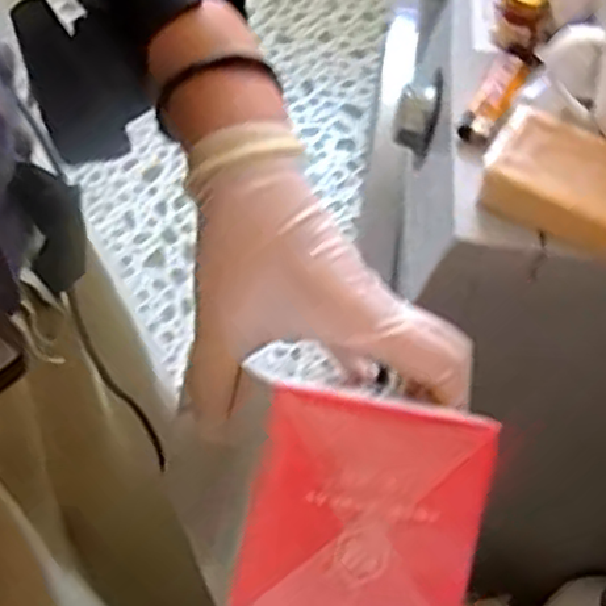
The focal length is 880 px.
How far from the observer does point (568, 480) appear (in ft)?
3.139

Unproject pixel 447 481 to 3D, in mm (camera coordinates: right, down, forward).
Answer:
(49, 61, 294)

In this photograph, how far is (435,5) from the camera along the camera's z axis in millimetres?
676

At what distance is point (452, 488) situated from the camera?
29.5 cm

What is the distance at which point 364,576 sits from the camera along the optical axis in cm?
28.8

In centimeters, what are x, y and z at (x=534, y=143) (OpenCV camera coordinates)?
(13.9, -9.4, 52.6)

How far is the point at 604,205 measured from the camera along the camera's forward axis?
49.9 cm

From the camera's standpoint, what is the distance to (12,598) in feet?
1.638

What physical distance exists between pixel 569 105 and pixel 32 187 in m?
0.312

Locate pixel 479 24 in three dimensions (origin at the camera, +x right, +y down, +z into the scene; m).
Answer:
(0.123, -0.193, 0.620)

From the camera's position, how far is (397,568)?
0.953 ft

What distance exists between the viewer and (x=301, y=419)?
0.287 meters

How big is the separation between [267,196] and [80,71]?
0.103 metres

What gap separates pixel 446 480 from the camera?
11.57 inches
